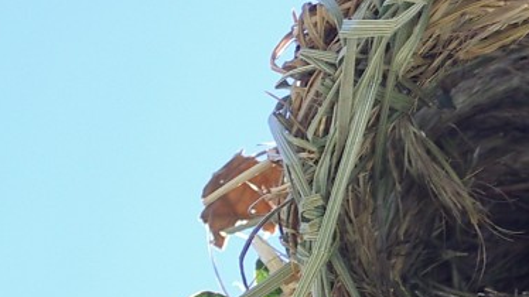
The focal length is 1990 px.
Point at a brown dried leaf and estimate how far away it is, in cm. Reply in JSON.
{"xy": [239, 195], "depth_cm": 50.7}
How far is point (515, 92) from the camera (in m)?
0.549
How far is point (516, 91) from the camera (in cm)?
54.9
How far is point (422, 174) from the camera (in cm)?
50.2
